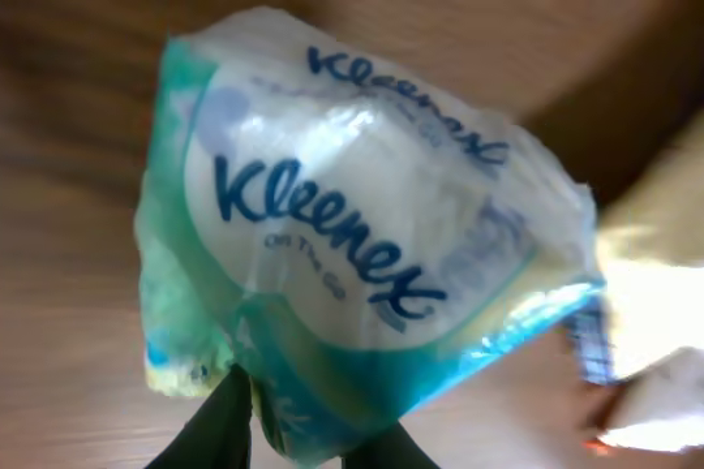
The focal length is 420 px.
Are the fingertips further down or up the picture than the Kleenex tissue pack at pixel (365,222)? Down
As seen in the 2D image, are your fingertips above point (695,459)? Yes
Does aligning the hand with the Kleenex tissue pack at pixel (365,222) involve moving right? Yes
